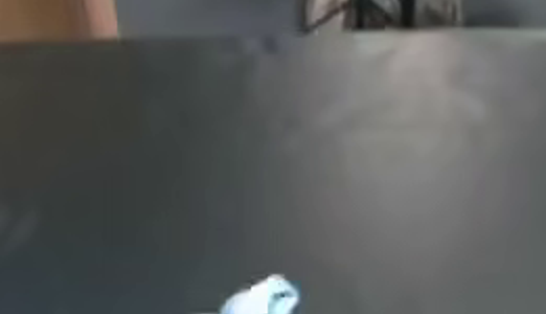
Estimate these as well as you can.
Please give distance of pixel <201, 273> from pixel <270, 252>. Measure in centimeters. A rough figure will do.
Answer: 3cm
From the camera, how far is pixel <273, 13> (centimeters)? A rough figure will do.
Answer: 293cm
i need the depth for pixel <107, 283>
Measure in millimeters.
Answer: 301mm
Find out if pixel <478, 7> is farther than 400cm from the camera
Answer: no
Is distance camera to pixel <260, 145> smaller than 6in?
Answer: no
